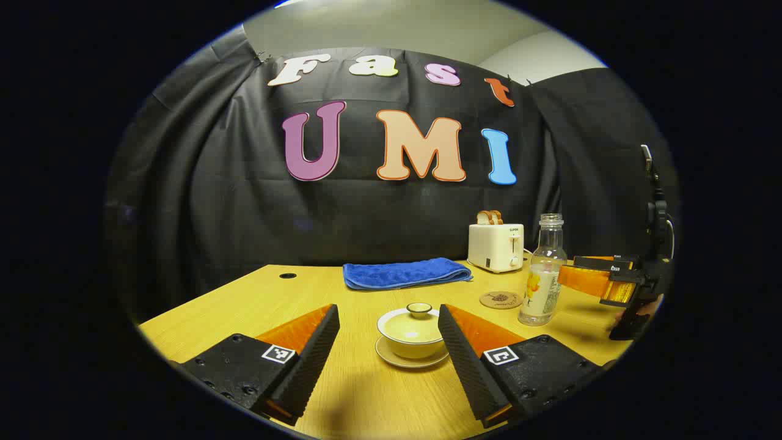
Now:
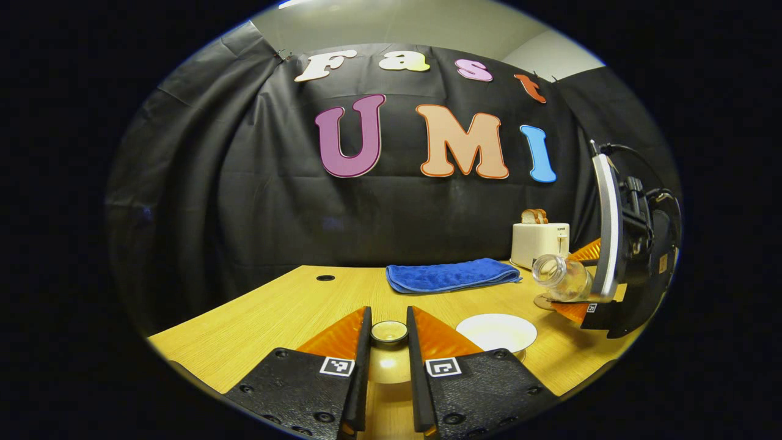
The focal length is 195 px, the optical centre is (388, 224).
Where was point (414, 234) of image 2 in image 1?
[371, 234]
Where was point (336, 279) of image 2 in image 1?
[298, 277]
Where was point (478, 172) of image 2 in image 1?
[434, 175]
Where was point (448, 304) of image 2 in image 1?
[395, 300]
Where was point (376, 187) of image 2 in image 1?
[336, 190]
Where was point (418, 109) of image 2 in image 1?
[378, 114]
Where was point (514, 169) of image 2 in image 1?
[472, 172]
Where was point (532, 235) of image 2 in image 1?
[485, 236]
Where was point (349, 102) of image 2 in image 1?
[313, 108]
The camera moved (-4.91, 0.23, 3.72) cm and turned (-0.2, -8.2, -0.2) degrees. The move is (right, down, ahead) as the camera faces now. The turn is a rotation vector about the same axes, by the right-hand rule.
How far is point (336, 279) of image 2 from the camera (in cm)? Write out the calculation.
In image 1: (298, 277)
Lens distortion: too large to triangulate
Depth: about 51.0 cm
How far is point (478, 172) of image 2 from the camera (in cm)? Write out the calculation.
In image 1: (434, 175)
Lens distortion: too large to triangulate
Depth: about 60.4 cm
